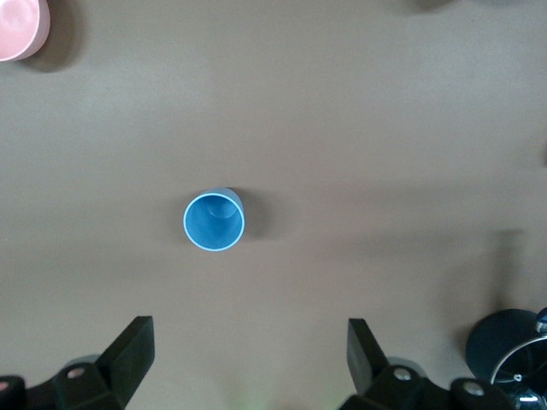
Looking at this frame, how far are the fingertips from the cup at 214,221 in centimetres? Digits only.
37.2

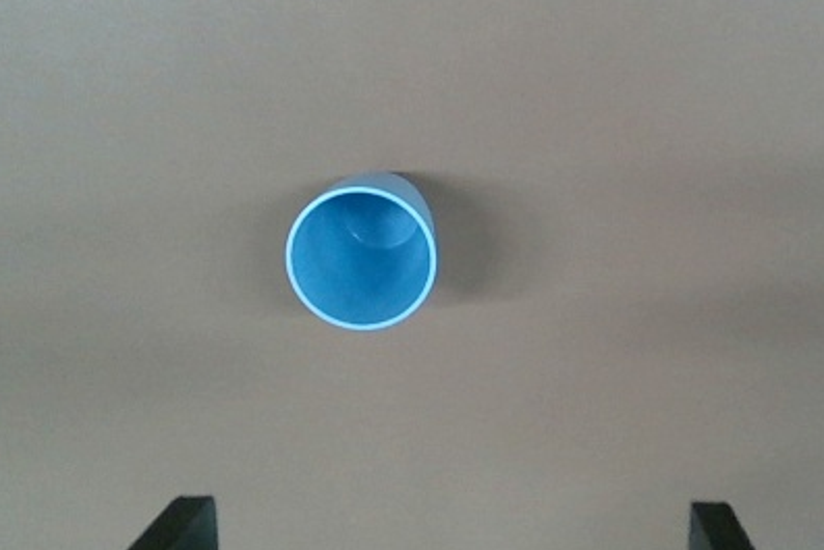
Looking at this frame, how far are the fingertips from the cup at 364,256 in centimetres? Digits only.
36.7

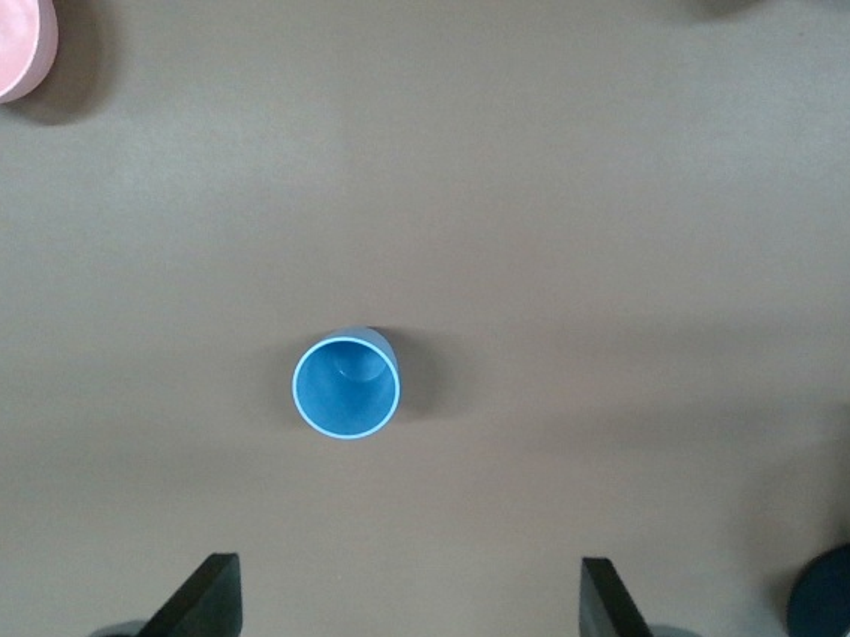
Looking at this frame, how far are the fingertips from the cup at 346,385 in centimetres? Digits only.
37.4

